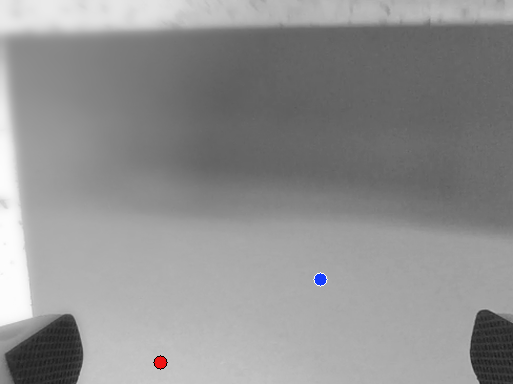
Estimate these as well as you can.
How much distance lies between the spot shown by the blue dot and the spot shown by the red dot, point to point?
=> 0.066 m
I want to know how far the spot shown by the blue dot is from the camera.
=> 0.140 m
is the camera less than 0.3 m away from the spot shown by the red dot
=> yes
